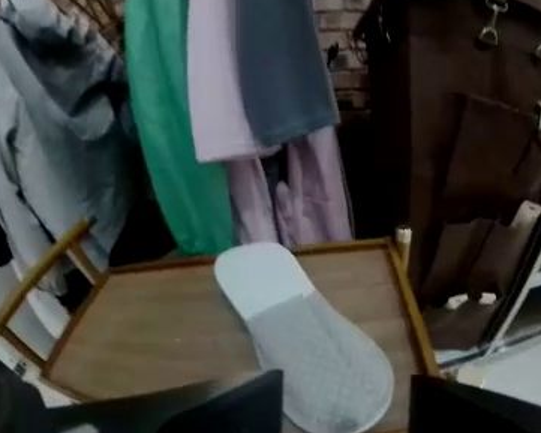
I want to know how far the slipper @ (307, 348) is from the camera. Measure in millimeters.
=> 215 millimeters
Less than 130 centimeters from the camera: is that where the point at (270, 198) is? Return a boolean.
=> true
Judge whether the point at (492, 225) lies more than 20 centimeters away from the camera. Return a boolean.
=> true
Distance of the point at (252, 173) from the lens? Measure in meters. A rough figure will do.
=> 0.48 meters
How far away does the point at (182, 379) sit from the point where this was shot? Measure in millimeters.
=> 259 millimeters
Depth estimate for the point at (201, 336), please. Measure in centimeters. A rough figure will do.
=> 31 centimeters
